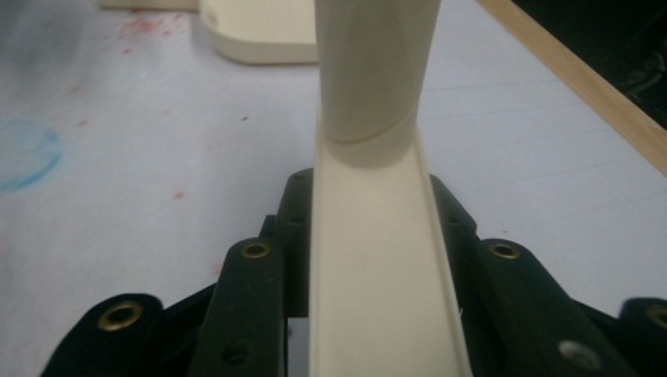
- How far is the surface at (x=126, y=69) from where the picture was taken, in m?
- Roughly 0.212 m
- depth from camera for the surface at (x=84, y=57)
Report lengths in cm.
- Roughly 21.2 cm
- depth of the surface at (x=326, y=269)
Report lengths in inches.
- Roughly 2.9 in
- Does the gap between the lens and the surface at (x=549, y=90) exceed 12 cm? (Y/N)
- Y
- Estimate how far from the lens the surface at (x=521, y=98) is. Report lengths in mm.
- Roughly 268 mm
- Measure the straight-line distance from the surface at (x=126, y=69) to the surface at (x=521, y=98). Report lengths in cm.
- Roughly 28.3 cm
